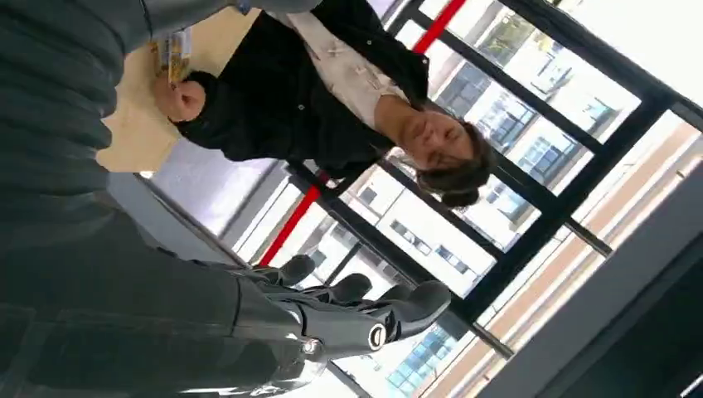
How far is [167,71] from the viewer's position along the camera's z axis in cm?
55.7

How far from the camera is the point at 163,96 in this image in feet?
1.891

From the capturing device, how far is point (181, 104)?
58.0cm
